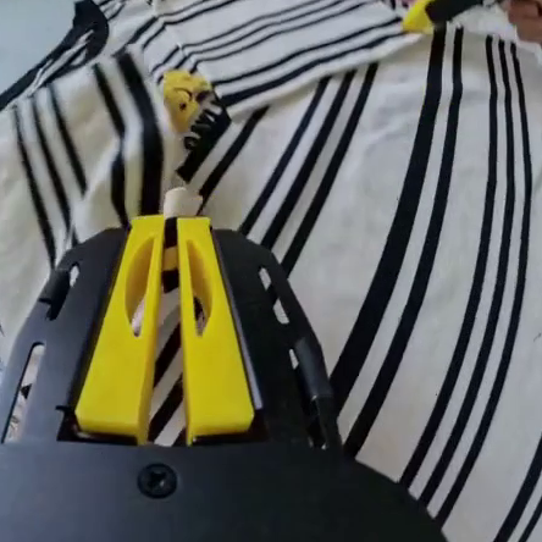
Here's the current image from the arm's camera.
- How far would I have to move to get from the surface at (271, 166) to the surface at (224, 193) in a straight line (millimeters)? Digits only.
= 38
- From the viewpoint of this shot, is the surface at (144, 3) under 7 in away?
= no
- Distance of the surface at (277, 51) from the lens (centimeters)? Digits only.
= 26.8
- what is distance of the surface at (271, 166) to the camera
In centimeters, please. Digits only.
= 23.0
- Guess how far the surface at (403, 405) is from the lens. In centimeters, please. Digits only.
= 18.1
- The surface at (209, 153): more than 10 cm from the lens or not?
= yes
